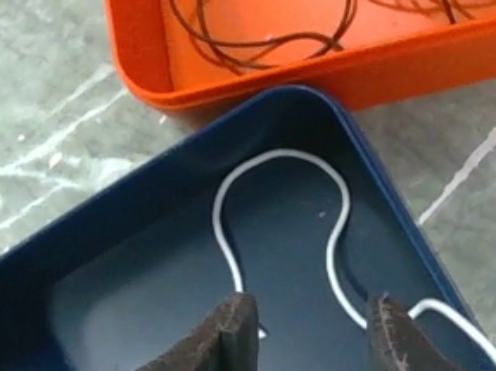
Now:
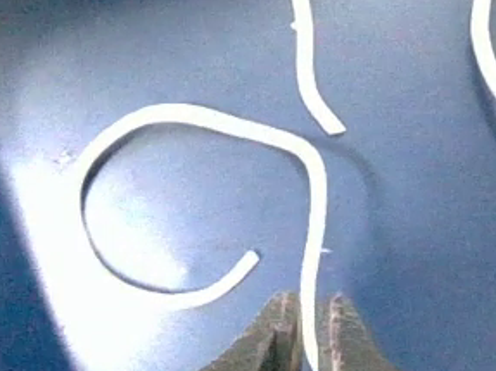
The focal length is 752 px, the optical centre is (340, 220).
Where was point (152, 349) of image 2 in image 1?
out of view
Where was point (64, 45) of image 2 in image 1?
[110, 306]
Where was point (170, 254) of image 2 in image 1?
out of view
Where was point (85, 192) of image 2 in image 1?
out of view
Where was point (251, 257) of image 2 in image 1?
out of view
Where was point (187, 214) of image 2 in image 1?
out of view
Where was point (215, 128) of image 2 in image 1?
hidden
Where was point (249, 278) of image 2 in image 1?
out of view
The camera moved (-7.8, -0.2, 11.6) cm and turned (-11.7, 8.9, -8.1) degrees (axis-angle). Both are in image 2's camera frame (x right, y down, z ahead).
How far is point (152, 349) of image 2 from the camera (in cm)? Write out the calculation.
In image 1: out of view, so can't triangulate
Depth ~ 18.3 cm
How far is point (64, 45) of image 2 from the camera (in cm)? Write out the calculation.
In image 1: (110, 306)
Lens distortion: small
With the camera's turn undone = (110, 306) rotated by (11.7, -8.9, 8.1) degrees = (-25, 108)
Disparity in x = -25 - 64 = -89 px
Pixels from centre = -25 - 340 = -365 px
Depth = (focal length * move right - pixels from centre * move ahead) / disparity = (752 * (-7.8) - (-365) * 11.6) / (-89) = (-5865.6 - (-4234)) / (-89) = -1631.6 / (-89) = 18.3 cm
